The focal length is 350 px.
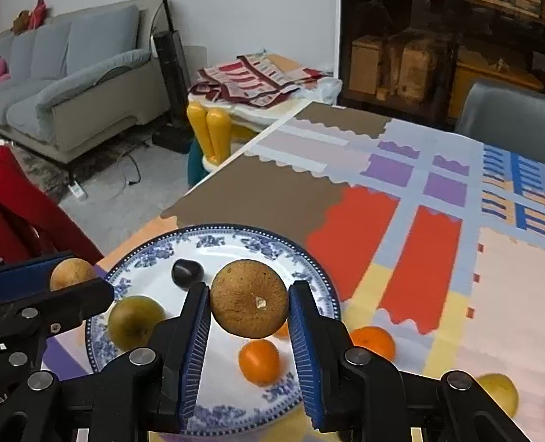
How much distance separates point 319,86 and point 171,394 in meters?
1.31

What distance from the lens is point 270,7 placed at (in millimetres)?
1452

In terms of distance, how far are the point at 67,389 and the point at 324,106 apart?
0.66m

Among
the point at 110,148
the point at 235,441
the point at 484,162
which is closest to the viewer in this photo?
the point at 235,441

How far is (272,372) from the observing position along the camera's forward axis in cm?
22.8

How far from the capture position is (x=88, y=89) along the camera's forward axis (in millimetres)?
1485

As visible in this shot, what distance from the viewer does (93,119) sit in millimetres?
1618

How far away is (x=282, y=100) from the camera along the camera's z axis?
126.1 centimetres

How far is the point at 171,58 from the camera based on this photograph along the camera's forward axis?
5.487 feet

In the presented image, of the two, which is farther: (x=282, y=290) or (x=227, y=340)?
(x=227, y=340)

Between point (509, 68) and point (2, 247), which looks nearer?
point (2, 247)

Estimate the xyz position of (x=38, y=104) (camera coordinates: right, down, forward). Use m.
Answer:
(-1.100, -0.541, 1.295)

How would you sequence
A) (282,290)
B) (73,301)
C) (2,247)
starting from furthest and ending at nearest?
(2,247), (73,301), (282,290)

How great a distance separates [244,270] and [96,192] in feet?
5.90

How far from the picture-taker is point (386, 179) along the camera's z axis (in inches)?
17.64

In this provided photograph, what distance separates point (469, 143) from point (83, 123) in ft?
5.69

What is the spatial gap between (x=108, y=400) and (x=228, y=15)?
189.7cm

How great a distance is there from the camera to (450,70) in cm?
98.6

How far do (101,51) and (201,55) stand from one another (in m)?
0.68

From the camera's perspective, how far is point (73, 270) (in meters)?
0.15

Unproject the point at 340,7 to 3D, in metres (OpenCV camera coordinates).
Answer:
(0.252, -0.739, 1.030)

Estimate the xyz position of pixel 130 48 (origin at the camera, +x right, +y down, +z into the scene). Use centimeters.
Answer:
(-85.2, -104.4, 178.8)

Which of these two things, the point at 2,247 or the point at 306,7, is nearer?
the point at 2,247
